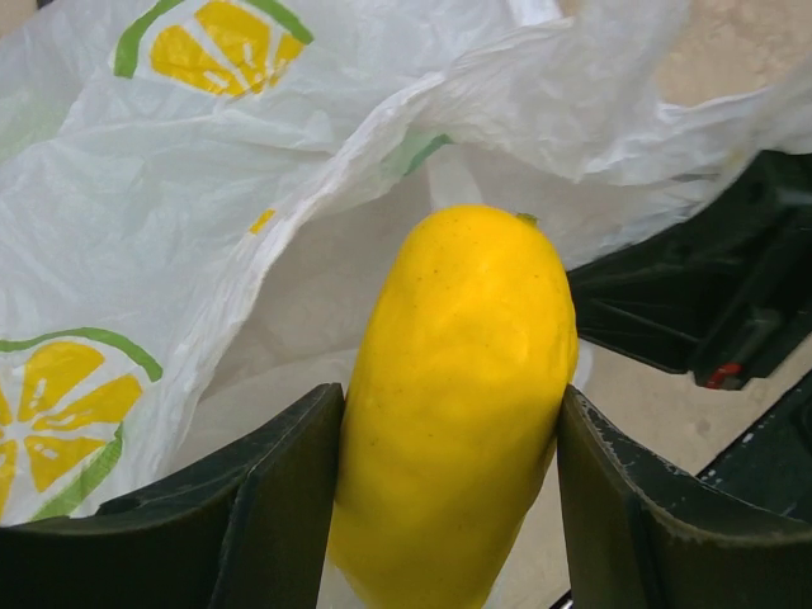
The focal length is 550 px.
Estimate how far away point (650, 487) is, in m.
0.081
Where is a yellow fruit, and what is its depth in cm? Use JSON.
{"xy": [464, 367], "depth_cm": 11.8}
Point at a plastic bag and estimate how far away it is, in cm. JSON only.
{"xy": [176, 126], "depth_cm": 17.1}
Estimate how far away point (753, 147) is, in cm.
16.4
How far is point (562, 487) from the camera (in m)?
0.129
